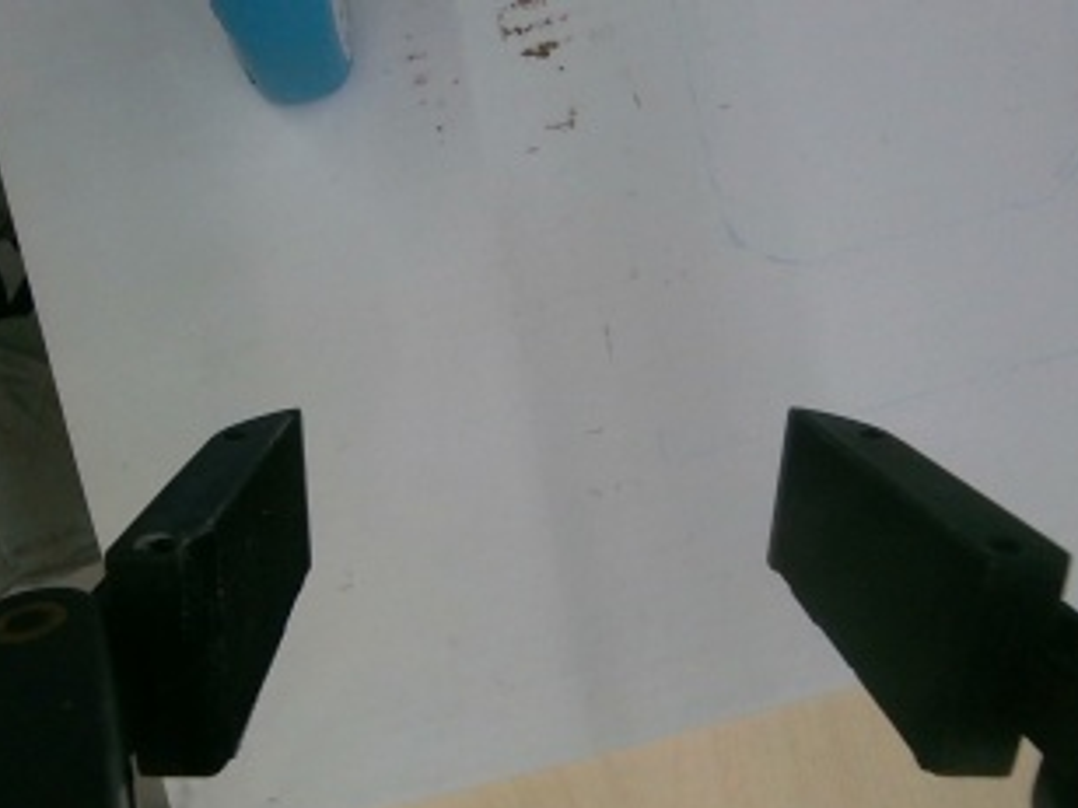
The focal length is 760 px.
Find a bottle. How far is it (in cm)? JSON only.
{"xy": [295, 68], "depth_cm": 29.1}
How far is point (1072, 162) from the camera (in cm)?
34.2
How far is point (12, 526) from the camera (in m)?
0.43
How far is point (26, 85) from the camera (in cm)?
32.1
